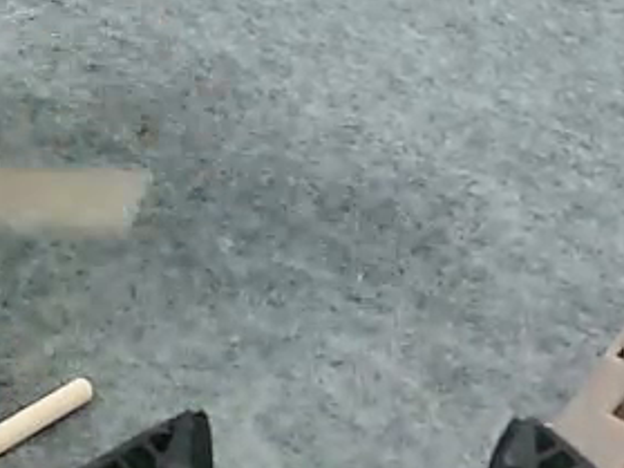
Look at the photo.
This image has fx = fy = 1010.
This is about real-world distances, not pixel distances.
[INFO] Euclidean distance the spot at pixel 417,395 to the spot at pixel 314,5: 4.9in
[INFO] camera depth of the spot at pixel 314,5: 11.5in
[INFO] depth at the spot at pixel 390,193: 10.0in
